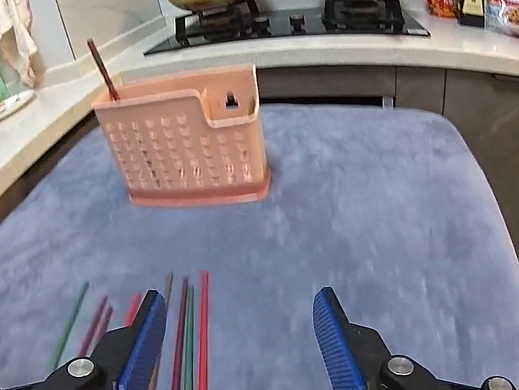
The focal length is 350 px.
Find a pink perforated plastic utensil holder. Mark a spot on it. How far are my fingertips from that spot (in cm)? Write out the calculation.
Where the fingertips would meet: pixel (242, 308), depth ≈ 12.9 cm
Pink perforated plastic utensil holder: pixel (185, 137), depth ≈ 37.4 cm
Ahead = object depth − fingertip depth = 37.4 − 12.9 = 24.5 cm
Right of the fingertips ≈ -6.0 cm
Down from the fingertips ≈ -11.6 cm
Straight-line distance = √(ahead² + right² + down²) = √(24.5² + (-6.0)² + (-11.6)²) = 27.8 cm
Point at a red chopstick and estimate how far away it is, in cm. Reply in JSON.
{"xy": [181, 318], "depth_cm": 31.1}
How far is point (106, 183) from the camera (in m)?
0.509
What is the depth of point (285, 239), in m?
0.365
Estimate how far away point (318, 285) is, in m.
0.314
